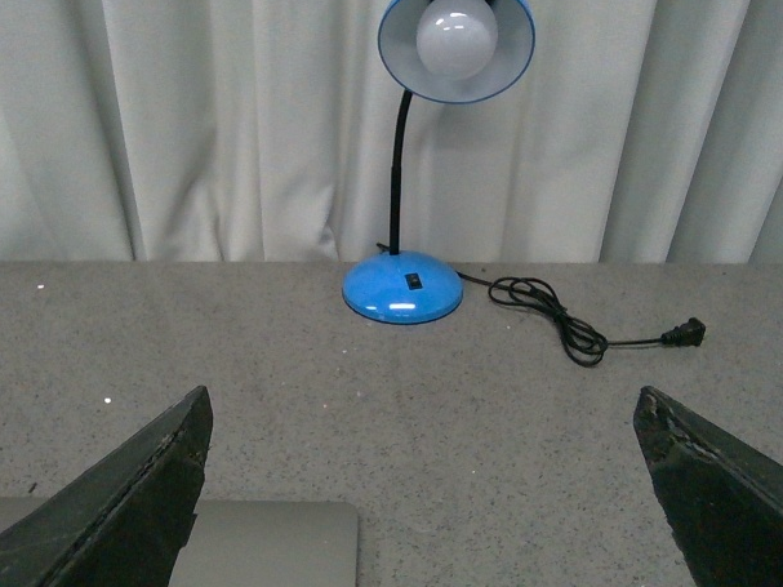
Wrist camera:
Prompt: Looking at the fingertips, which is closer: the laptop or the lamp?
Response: laptop

